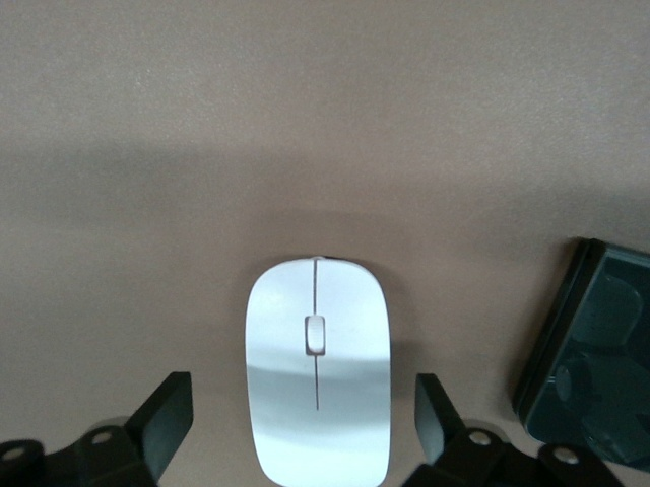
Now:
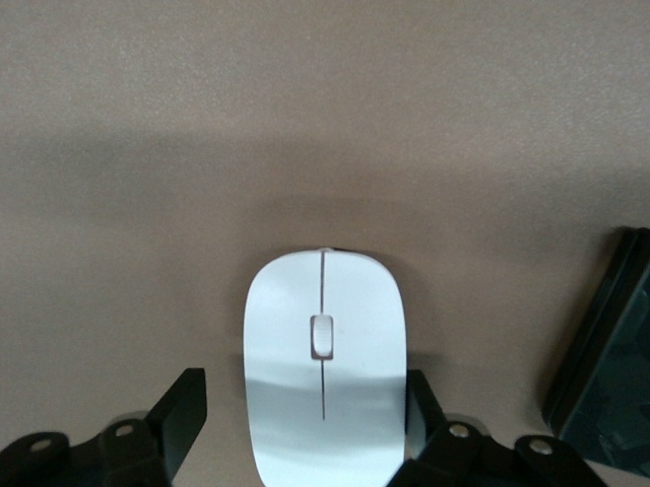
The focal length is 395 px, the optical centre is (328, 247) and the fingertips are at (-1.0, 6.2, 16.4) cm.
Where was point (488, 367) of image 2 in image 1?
[463, 363]
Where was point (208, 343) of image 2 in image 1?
[211, 343]
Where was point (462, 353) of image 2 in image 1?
[440, 350]
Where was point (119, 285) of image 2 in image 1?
[129, 290]
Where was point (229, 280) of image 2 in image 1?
[231, 285]
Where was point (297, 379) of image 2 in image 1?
[293, 374]
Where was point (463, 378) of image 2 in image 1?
[441, 374]
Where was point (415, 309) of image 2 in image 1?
[398, 311]
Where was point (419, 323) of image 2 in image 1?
[401, 323]
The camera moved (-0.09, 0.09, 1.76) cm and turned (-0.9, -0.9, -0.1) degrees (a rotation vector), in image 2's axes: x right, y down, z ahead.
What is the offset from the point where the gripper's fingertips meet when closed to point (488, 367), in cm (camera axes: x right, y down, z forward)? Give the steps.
Match in image 1: (463, 363)
Lens distortion: small
With the camera's turn undone = (463, 363) rotated by (0.9, 0.9, 0.1) degrees = (469, 357)
Shift in x = 469 - 488 = -19 px
Pixels from centre = 469 - 328 = 141 px
Depth = (focal length · move right - pixels from centre · move ahead) / shift = (395 · (-0.09) - 141 · 1.76) / (-19) = (-35.55 - 248.16) / (-19) = -283.71 / (-19) = 14.9 cm
Right of the camera = (x - centre x) · depth / focal length = (488 - 328) · 14.9 / 395 = 6.0 cm
Down from the camera = (y - centre y) · depth / focal length = (367 - 247) · 14.9 / 395 = 4.5 cm
From the fingertips = (right, down, depth) - fingertips = (6.0, 4.5, 14.9) - (-1.0, 6.2, 16.4) = (7.0, -1.7, -1.5) cm
Between the fingers? no
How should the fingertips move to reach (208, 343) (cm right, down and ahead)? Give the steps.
Match in image 1: (211, 343)
Lens distortion: small
With the camera's turn undone = (211, 343) rotated by (0.9, 0.9, 0.1) degrees = (218, 336)
Shift in x = 218 - 208 = 10 px
Pixels from centre = 218 - 328 = -110 px
Depth = (focal length · move right - pixels from centre · move ahead) / shift = (395 · (-0.09) - (-110) · 1.76) / 10 = (-35.55 - (-193.6)) / 10 = 158.05 / 10 = 15.8 cm
Right of the camera = (x - centre x) · depth / focal length = (208 - 328) · 15.8 / 395 = -4.8 cm
Down from the camera = (y - centre y) · depth / focal length = (343 - 247) · 15.8 / 395 = 3.8 cm
From the fingertips = (right, down, depth) - fingertips = (-4.8, 3.8, 15.8) - (-1.0, 6.2, 16.4) = (-3.8, -2.4, -0.6) cm
Between the fingers? no
